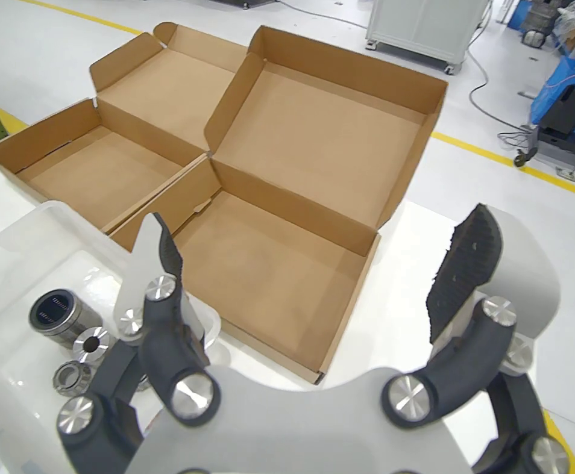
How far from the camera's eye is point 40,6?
100.19 inches

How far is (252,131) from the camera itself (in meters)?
0.482

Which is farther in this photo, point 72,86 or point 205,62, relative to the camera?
point 72,86

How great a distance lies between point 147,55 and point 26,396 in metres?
0.637

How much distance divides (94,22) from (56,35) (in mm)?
359

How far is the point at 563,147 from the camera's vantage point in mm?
1537

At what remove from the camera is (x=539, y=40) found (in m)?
2.961

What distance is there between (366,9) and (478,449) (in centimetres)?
427.9

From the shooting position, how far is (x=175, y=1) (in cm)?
282.2

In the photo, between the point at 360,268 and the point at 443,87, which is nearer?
the point at 443,87

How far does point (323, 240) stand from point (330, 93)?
0.249 meters

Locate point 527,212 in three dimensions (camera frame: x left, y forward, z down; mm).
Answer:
(-1218, 1332, -114)

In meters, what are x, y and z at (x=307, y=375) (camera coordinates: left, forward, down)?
(-0.021, 0.344, 0.155)

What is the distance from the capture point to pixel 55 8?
2.510m

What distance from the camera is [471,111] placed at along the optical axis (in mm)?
1902

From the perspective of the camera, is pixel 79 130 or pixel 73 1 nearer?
pixel 79 130

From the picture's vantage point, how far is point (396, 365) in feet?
1.273
